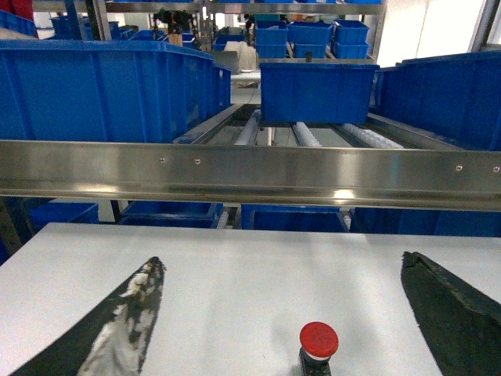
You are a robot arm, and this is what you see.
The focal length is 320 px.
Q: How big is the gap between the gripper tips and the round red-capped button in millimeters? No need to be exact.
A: 249 mm
